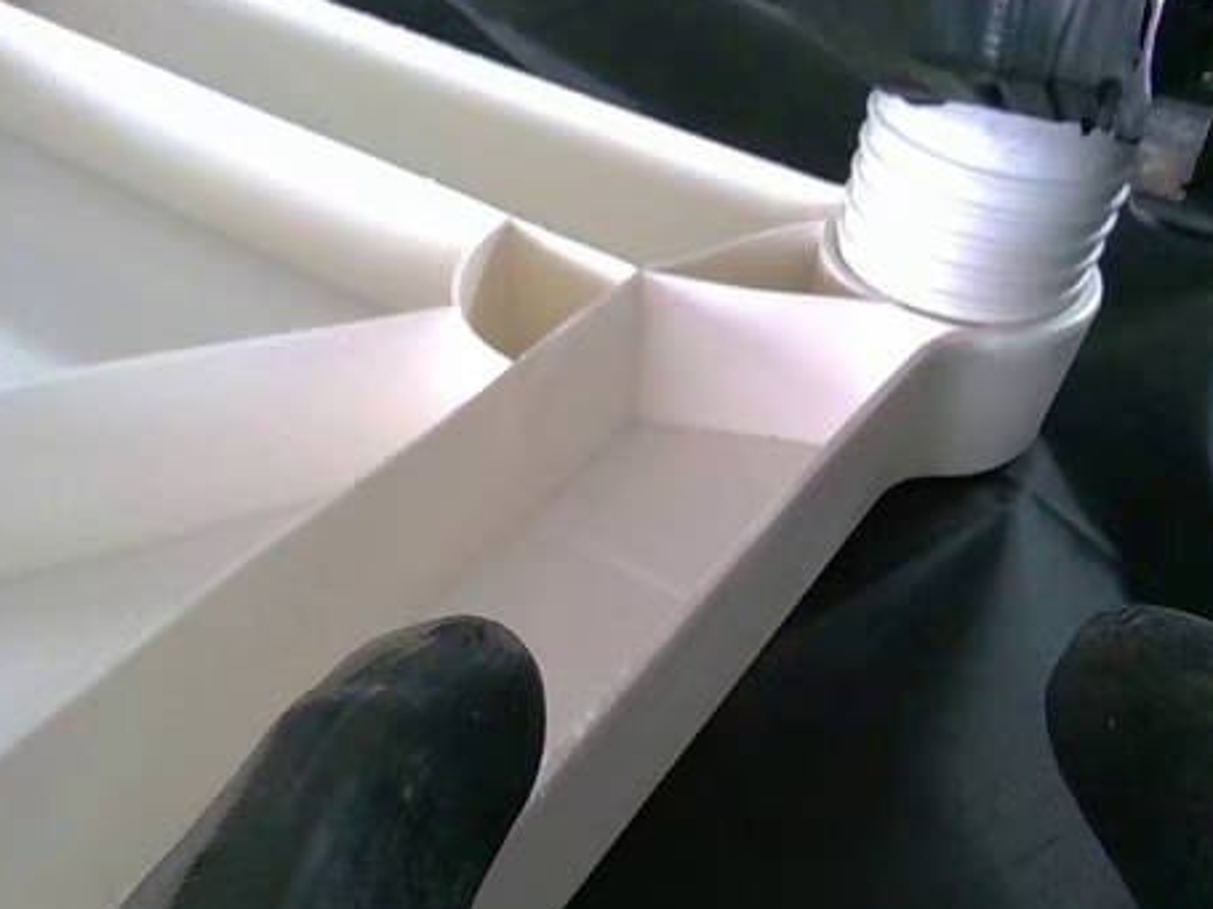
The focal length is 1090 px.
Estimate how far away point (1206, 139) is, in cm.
15.0
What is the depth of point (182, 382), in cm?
15.2
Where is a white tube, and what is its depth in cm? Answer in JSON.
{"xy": [977, 219], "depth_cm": 17.7}
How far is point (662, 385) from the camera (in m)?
0.192
